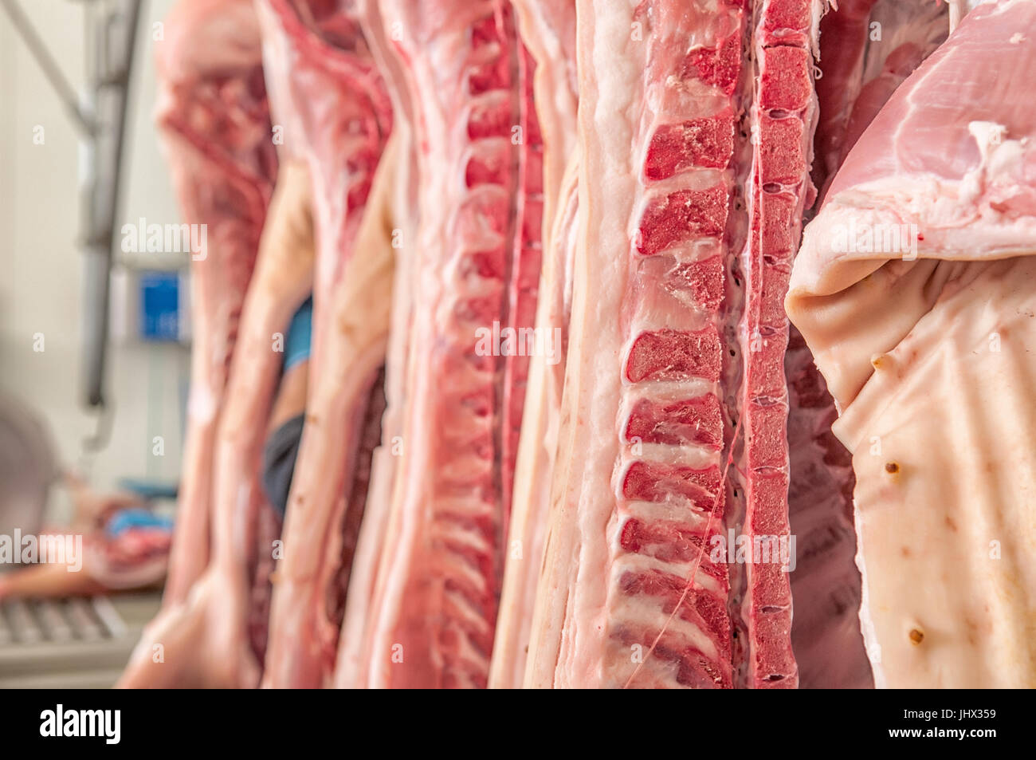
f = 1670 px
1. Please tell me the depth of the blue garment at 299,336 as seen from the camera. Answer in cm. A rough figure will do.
429 cm
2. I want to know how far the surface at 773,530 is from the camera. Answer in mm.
3111 mm
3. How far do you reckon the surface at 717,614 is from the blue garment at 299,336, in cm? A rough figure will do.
159 cm
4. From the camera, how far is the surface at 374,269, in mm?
3838 mm
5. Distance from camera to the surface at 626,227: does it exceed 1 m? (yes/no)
yes
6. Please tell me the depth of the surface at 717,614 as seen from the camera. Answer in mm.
3141 mm
